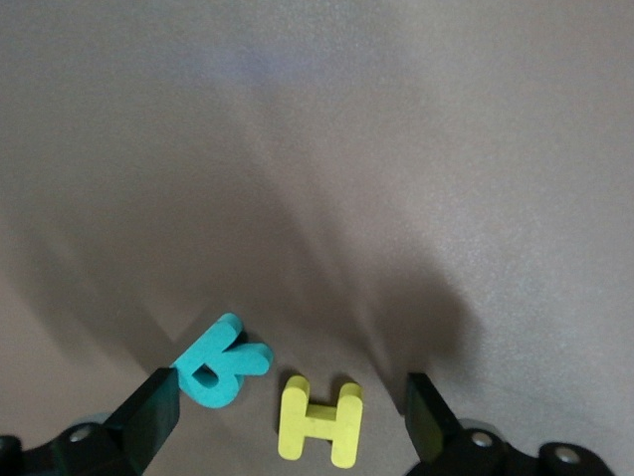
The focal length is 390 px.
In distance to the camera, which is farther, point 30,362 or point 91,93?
point 30,362

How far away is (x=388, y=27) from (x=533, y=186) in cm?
6.7

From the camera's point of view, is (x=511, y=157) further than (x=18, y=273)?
No

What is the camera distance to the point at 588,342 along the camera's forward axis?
5.12 inches

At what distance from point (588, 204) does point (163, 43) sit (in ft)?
0.473

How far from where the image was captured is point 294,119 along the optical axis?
124mm

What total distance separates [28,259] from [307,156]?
113 millimetres

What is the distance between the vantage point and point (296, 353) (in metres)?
0.142

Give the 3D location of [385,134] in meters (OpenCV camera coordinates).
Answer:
(0.022, -0.033, 0.122)

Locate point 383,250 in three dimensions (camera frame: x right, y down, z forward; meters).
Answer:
(0.023, 0.004, 0.130)

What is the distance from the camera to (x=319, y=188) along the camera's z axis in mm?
128

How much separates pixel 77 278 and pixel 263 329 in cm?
7.3

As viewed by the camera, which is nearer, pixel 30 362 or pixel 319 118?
pixel 319 118

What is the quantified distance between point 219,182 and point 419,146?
0.219 feet

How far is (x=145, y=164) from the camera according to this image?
13.2cm

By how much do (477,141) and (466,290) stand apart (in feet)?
0.161

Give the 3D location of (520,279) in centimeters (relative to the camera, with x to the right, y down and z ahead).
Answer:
(6.8, 1.4, 12.8)

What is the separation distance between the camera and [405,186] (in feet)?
0.411

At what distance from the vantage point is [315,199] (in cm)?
12.9

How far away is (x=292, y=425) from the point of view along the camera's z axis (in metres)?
0.140

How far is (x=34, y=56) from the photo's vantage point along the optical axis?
128mm
